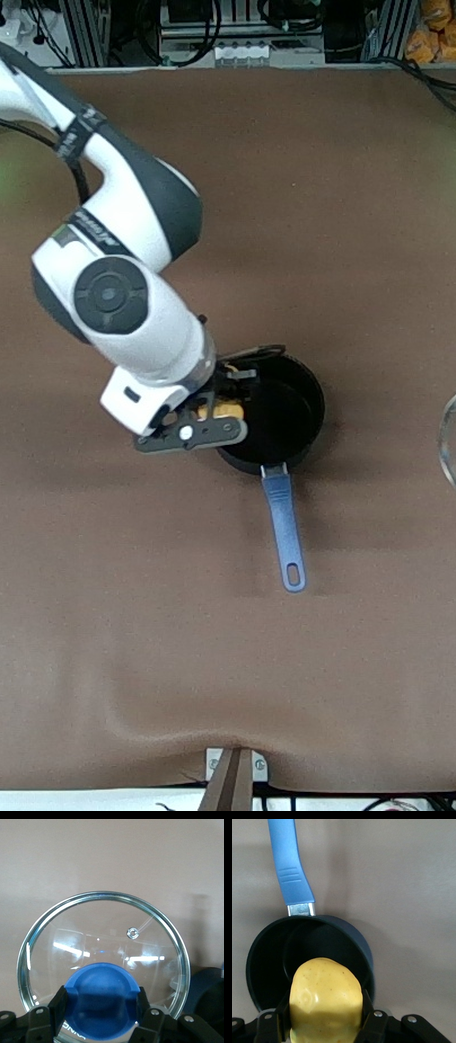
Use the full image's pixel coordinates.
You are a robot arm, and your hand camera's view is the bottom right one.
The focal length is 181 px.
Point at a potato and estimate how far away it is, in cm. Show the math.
Location: (325, 998)
Endpoints: (289, 1000), (362, 1000)
Span in the image = 362 - 289 = 73 px
Real span ~ 5.3 cm
Distance from the camera = focal length * real span / span in the image = 181 * 5.3 / 73 = 13.1 cm
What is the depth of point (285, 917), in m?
0.203
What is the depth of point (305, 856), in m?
0.282
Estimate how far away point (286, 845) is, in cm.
19.3
